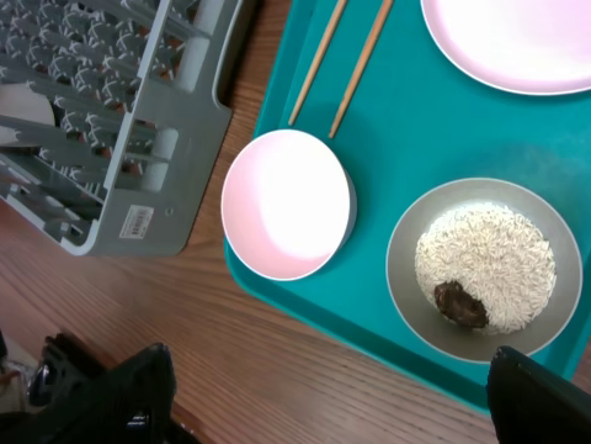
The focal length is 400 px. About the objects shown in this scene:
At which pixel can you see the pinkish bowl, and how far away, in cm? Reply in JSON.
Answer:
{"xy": [287, 204], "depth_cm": 36.0}

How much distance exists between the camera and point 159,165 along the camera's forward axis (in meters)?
0.36

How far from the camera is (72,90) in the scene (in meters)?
0.49

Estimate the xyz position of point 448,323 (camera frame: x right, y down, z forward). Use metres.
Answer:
(0.113, 0.075, 0.285)

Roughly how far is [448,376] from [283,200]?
198 mm

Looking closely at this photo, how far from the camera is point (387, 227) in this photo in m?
0.33

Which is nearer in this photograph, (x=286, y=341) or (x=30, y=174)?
(x=286, y=341)

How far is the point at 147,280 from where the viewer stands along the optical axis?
1.534ft

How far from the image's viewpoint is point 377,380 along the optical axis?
33.2cm

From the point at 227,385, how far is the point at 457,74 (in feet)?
1.18

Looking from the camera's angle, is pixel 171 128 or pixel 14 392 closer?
pixel 171 128

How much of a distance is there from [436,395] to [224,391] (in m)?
0.21

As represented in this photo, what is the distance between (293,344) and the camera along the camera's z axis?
1.223 ft

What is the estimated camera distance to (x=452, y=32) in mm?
290

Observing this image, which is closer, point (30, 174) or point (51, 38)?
point (30, 174)

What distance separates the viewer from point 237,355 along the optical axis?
406 millimetres

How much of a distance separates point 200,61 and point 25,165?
0.28m

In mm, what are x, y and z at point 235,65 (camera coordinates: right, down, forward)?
(-59, -157, 406)
